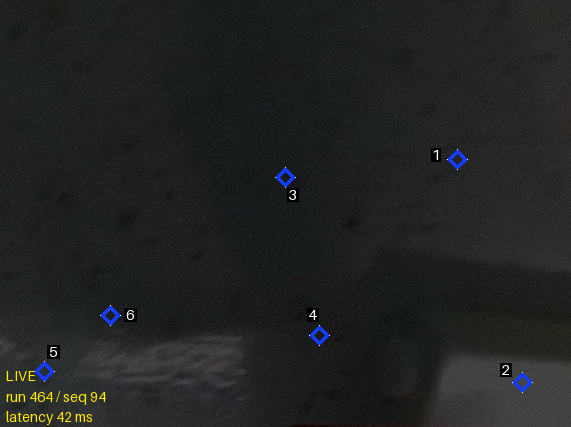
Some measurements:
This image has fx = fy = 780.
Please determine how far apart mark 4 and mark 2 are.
1.3 inches

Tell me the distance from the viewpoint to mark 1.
4.6 inches

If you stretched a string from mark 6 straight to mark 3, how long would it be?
1.3 inches

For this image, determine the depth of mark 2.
4.4 inches

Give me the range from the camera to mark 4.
4.9 inches

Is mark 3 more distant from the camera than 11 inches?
No

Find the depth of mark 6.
4.7 inches

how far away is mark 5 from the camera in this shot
4.8 inches

